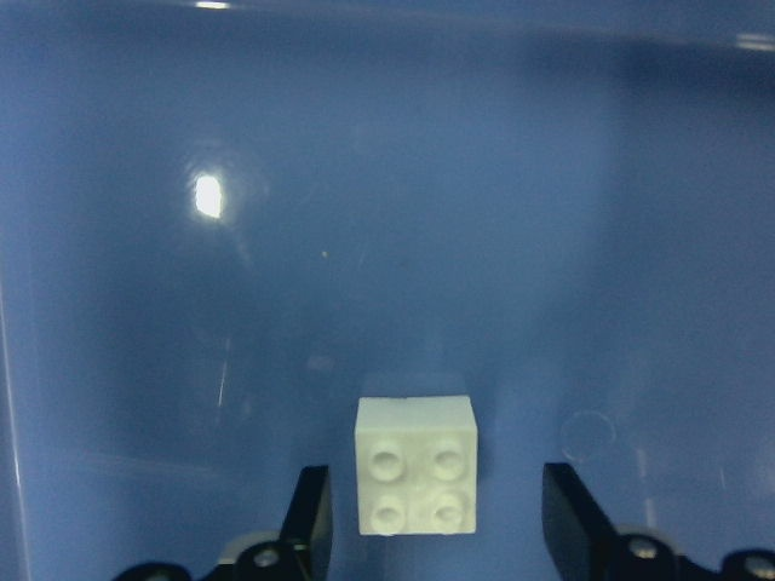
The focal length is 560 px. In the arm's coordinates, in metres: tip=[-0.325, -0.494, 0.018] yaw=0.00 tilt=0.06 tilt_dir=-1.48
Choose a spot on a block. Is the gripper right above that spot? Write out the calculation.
Block: at (414, 466)
Going straight down, the gripper lands at: (432, 481)
Offset right in the image: about -0.005 m
Offset up in the image: about 0.005 m
Image right, in the arm's axes = (cos(yaw), sin(yaw)) = (cos(0.00), sin(0.00)) = (1.000, 0.000)
Image up, in the arm's axes = (-sin(yaw), cos(yaw)) = (0.000, 1.000)
Move = offset right * image right + offset up * image up = -0.005 * (1.000, 0.000) + 0.005 * (0.000, 1.000) = (-0.005, 0.005) m
New position = tip + move = (-0.325, -0.494) + (-0.005, 0.005) = (-0.330, -0.489) m
Distance to move = sqrt((-0.005)^2 + 0.005^2) = 0.007 m
Lined up (within 0.02 m)? 0.007 < 0.02, so yes
